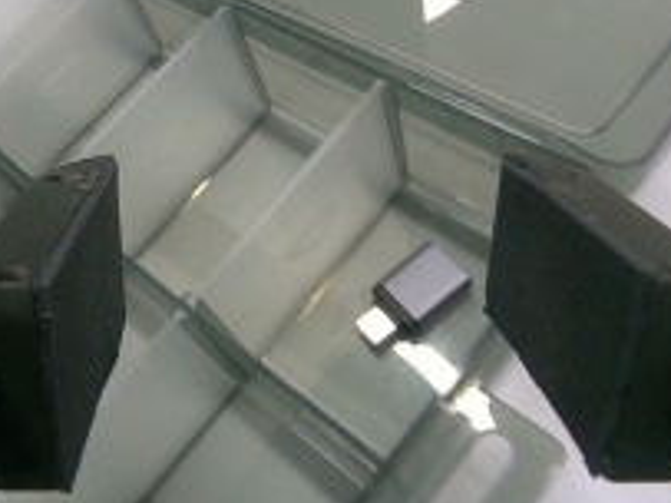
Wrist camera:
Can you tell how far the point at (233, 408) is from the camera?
16.9 centimetres
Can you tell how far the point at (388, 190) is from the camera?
18.3 centimetres
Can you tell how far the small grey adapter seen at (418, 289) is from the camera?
16.6 centimetres
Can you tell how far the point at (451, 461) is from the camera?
12.3 centimetres
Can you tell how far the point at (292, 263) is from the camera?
16.3 centimetres
